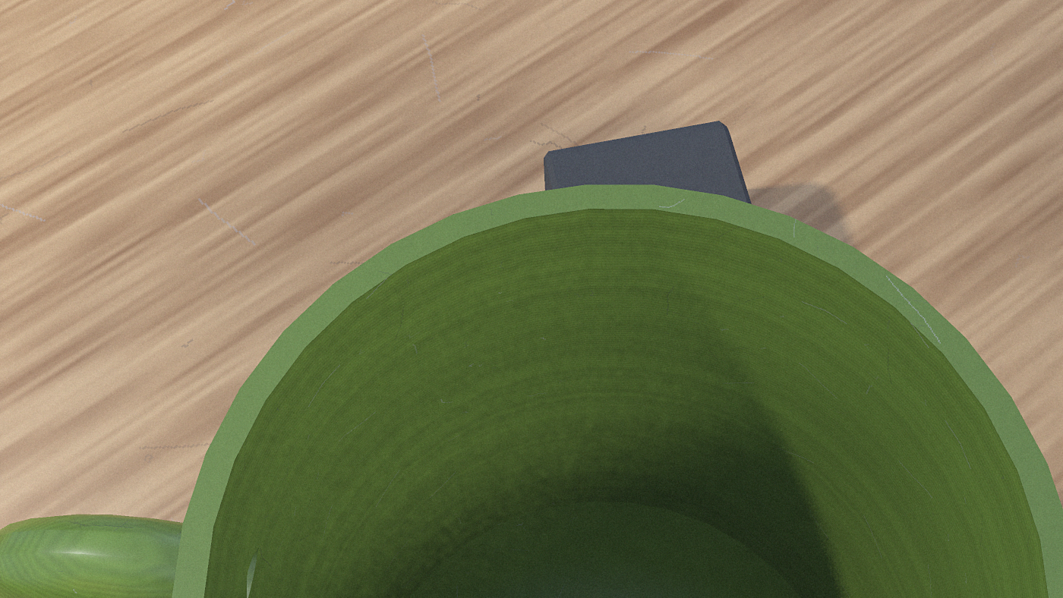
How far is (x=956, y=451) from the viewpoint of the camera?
0.473ft

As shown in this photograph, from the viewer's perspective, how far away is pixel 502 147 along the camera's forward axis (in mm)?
268

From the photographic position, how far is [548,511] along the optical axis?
230mm

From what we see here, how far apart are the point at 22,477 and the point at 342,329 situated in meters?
0.122

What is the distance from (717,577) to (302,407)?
0.331ft

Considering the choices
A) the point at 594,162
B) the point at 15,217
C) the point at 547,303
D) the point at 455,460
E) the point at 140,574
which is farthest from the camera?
the point at 15,217

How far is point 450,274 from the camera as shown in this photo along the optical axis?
150 mm

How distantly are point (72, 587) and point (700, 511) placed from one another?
0.110 meters

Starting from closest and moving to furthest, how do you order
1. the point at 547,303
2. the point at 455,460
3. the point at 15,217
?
1. the point at 547,303
2. the point at 455,460
3. the point at 15,217

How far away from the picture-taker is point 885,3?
0.281m

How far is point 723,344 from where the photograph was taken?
0.169m

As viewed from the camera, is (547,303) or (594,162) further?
(594,162)

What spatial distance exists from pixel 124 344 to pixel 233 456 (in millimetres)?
126

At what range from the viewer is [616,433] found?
0.203m

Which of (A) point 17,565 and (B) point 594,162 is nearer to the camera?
(A) point 17,565

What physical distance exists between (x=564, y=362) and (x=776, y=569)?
6.7cm

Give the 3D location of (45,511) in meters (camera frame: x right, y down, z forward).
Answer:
(-0.084, 0.036, 0.238)

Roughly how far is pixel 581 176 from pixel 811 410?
7.5 cm

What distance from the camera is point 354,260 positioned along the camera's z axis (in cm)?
25.8

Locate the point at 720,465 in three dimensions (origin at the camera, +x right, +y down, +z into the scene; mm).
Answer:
(28, 25, 204)

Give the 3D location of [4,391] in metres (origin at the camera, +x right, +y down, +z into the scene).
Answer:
(-0.095, 0.017, 0.248)

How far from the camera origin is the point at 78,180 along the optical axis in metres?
0.268
